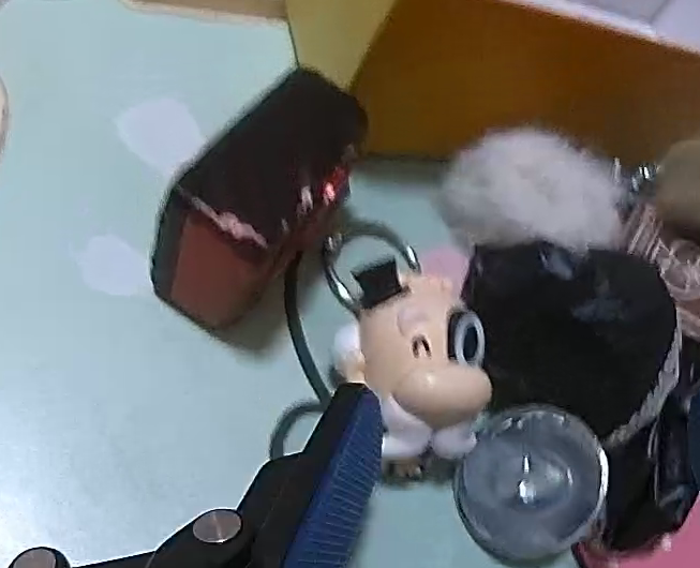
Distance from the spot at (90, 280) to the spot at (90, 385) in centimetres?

Around 2.7 cm, point to point.

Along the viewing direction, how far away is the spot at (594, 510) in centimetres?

I'd say 14.2 cm.

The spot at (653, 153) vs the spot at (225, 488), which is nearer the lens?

The closer one is the spot at (225, 488).

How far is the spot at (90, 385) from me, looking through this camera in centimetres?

Looks like 14.5 cm.

